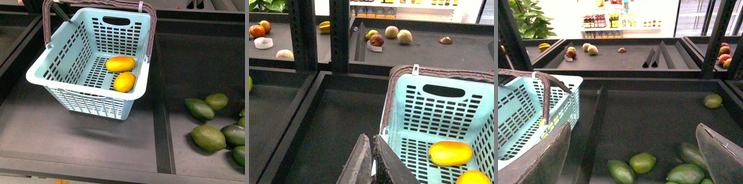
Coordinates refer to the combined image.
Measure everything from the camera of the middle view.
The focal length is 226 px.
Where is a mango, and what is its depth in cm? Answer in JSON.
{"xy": [449, 152], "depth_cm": 55.5}
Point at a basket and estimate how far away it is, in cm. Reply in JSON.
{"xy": [405, 119], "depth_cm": 65.7}
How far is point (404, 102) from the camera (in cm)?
62.8
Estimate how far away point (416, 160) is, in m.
0.589
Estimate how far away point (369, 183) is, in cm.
7.0
